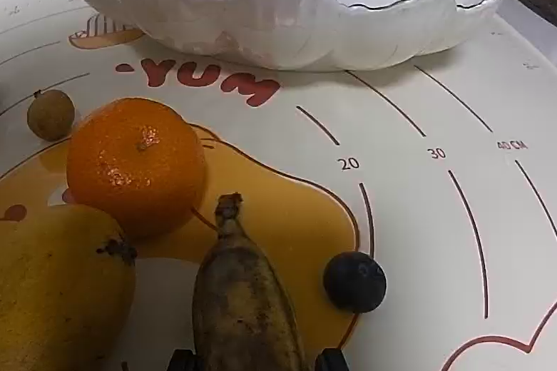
Scanning the photo bottom row first and moving up, which gets encountered later, the small brown fruit seen at (50, 114) or the yellow mango? Answer: the small brown fruit
Does nudging the dark plum on its right side, as the camera sees it, move it farther or closer, relative to the small brown fruit seen at (50, 114)? Answer: closer
From the camera's view, which of the two is not the rightmost: the small brown fruit seen at (50, 114) or the dark plum? Answer: the small brown fruit
If you stood behind the lens, would the blackened banana be on your right compared to the yellow mango? Answer: yes
Suppose the image is mirrored across its horizontal midline. Is the yellow mango then left or right of centre? Answer: left
Looking from the bottom of the picture upward, is the dark plum seen later than the blackened banana? Answer: yes
